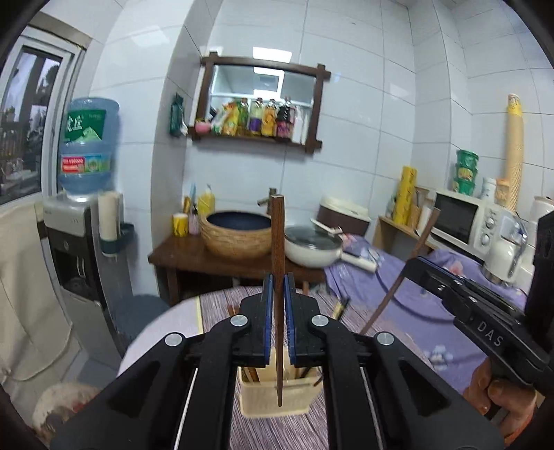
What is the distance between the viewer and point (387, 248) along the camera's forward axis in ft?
4.518

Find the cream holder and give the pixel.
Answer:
(275, 395)

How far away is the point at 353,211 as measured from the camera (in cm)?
109.4

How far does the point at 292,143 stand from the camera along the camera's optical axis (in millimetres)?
1085

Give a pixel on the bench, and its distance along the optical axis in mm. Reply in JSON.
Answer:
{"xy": [242, 258], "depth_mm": 898}

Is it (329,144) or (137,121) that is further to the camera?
(329,144)

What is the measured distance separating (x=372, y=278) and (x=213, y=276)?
0.797m

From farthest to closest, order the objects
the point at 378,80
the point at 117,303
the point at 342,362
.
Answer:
the point at 378,80 → the point at 117,303 → the point at 342,362

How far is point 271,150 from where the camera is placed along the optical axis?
117.1cm

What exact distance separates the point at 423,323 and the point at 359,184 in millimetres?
915

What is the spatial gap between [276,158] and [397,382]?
1.220 meters

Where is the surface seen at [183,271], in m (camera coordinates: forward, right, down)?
(0.956, -0.456, 0.236)

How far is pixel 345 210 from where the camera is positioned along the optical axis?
1068 millimetres

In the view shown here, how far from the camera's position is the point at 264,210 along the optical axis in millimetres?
1249

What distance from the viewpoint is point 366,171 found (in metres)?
1.251

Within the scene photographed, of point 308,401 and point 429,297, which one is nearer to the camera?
point 308,401

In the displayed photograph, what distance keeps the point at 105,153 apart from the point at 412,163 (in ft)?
5.718

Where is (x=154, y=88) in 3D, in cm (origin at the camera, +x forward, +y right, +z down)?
(65.8, -52.0, -57.5)

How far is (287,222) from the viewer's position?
51.19 inches
